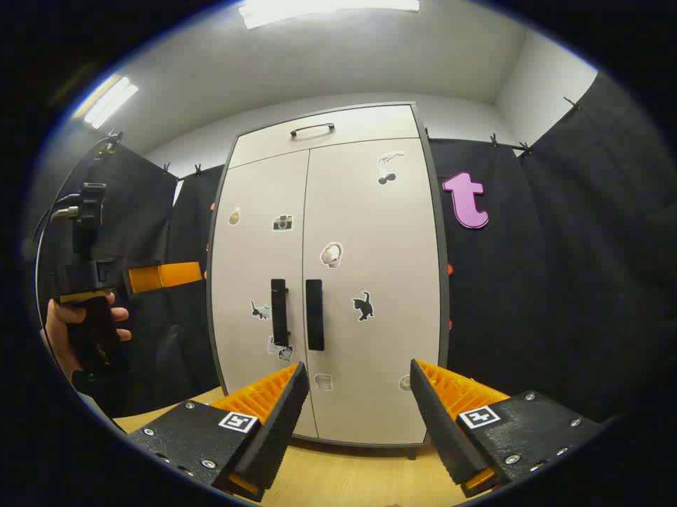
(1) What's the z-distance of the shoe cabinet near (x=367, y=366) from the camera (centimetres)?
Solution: About 35.8 centimetres.
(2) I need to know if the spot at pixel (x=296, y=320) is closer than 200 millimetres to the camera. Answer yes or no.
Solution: no
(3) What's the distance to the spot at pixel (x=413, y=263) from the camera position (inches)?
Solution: Approximately 14.5 inches.
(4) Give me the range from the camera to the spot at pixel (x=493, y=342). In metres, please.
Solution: Close to 0.672 metres.
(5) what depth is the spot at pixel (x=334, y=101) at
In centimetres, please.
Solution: Somewhere near 159.1 centimetres.
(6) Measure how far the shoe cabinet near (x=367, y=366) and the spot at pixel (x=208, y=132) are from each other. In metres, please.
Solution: They're about 2.738 metres apart.
